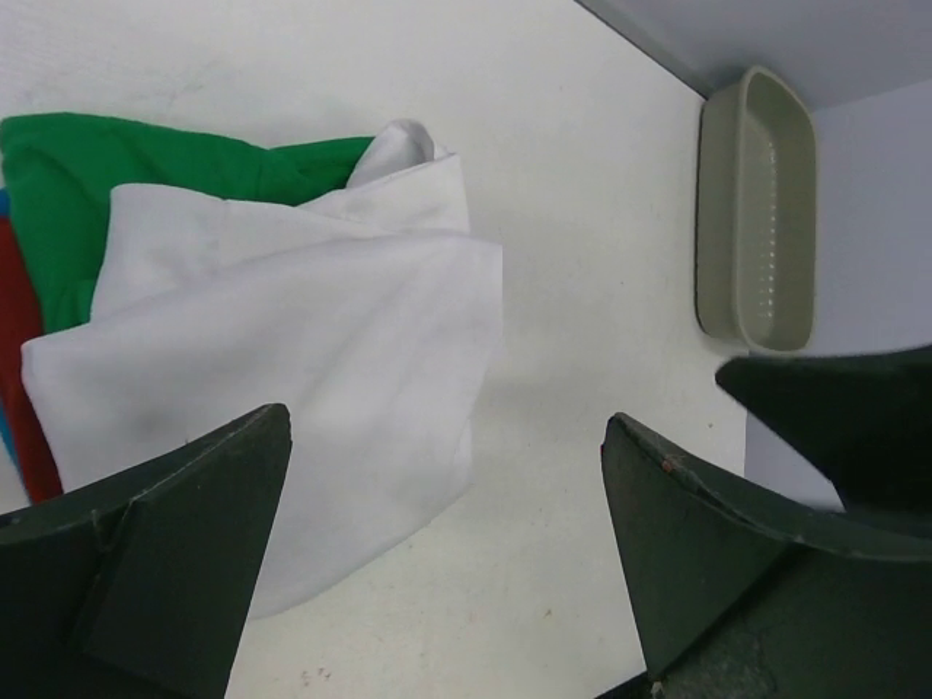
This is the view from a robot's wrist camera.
* **range to the green shirt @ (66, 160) from gripper tips:** 227 mm
